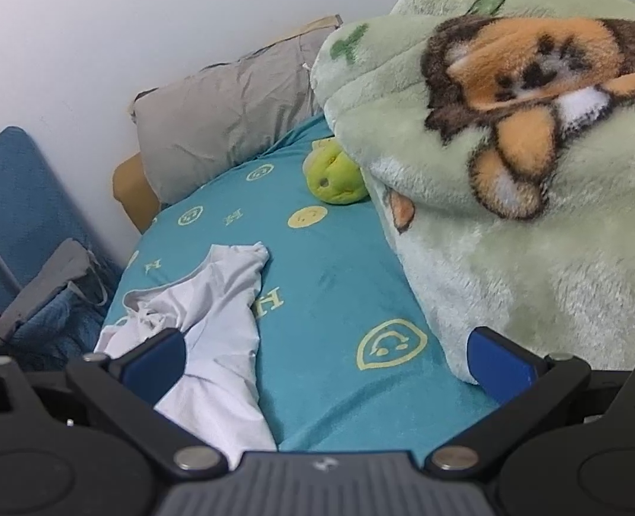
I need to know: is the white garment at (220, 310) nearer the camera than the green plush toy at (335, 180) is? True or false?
True.
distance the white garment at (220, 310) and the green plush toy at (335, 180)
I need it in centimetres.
My estimate is 29.3 centimetres.
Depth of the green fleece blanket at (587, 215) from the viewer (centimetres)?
It's about 15.8 centimetres away.
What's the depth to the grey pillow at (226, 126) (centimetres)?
Somewhere near 113.8 centimetres.
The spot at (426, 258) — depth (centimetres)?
About 30.4 centimetres.
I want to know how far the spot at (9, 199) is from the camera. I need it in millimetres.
Looks like 1257 millimetres.
